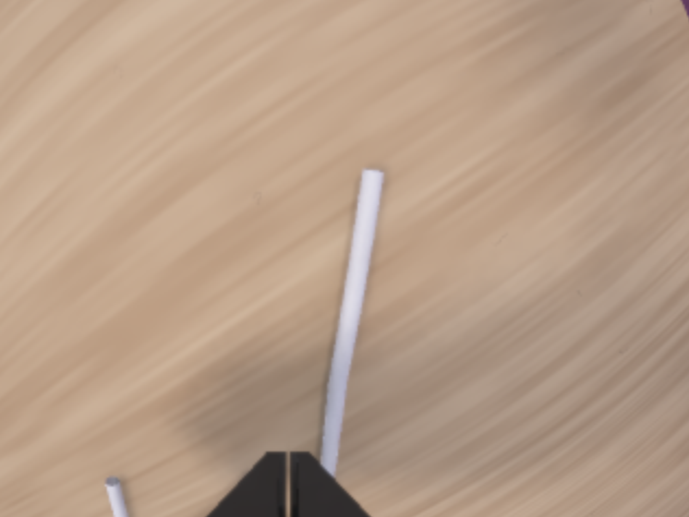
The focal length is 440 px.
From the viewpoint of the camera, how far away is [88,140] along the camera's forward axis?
94 mm

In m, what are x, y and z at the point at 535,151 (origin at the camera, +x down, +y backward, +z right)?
(-0.030, -0.114, 0.054)

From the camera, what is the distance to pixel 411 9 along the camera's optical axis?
0.10 m

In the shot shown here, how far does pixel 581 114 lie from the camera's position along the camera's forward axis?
11.3 centimetres

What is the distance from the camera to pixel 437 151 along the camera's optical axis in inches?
4.31

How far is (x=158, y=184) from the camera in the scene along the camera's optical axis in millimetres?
100

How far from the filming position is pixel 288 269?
0.366 ft

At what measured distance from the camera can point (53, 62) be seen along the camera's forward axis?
86mm

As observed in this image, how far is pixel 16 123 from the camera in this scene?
0.09 m

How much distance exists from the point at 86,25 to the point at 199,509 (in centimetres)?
15.4

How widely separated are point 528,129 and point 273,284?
82mm

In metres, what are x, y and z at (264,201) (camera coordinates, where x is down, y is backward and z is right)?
(-0.014, -0.106, -0.019)

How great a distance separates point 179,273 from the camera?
0.11 metres

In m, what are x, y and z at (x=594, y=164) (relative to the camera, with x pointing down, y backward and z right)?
(-0.029, -0.118, 0.077)

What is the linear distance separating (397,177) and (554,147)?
0.161 feet
